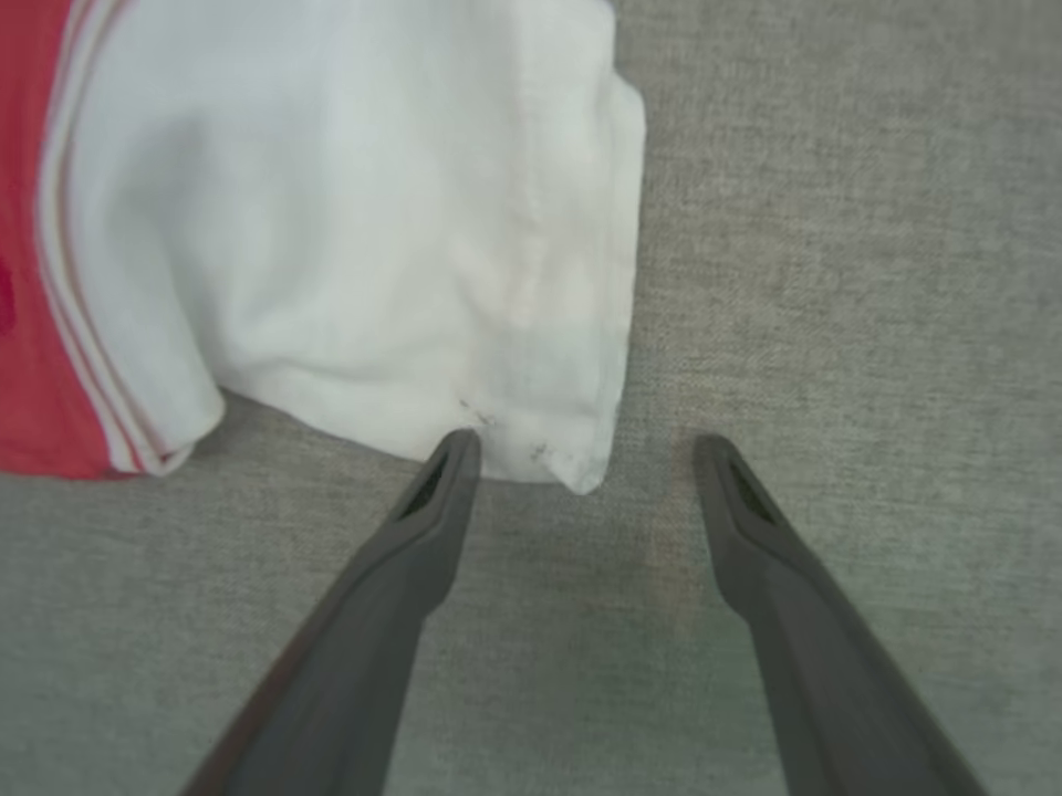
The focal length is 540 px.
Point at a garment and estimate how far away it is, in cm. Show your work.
Position in the image: (336, 191)
Edges: (30, 221), (634, 247)
Apparent size = √((634 − 30)² + (247 − 221)²) = 605 px
True size ≈ 9.6 cm
Distance from the camera = focal length × true size / apparent size = 540 × 9.6 / 605 = 8.6 cm
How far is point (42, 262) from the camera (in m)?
0.083
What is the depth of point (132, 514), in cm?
10.2
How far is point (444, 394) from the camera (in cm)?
9.8
